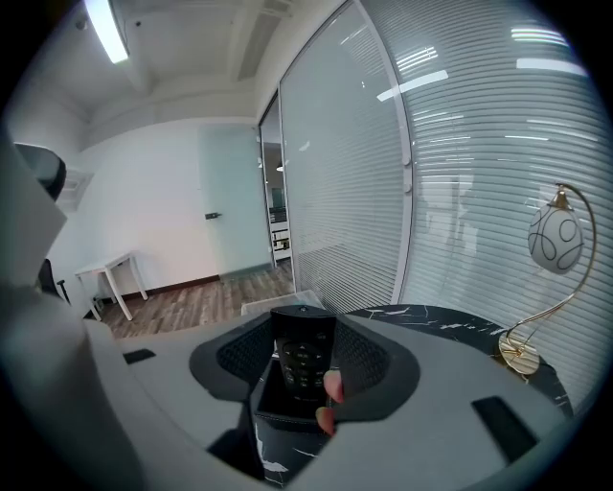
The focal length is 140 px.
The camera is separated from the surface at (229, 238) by 196 cm.
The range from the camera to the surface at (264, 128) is 179 cm.
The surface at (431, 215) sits 40 cm from the camera.
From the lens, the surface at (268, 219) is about 222 cm away.
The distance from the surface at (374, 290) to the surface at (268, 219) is 191 cm.
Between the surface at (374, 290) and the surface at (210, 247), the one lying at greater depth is the surface at (210, 247).
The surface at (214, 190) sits 173 cm from the camera.
